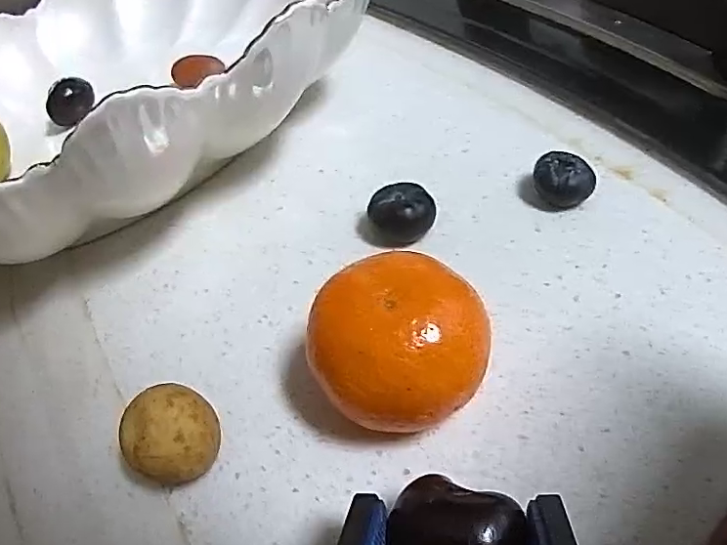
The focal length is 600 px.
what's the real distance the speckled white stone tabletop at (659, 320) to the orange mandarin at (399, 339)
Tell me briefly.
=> I get 8.4 centimetres.
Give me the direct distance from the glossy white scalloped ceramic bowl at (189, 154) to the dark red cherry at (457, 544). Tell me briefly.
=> They're about 14.9 centimetres apart.
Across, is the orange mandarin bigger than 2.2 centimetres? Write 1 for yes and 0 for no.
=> 1
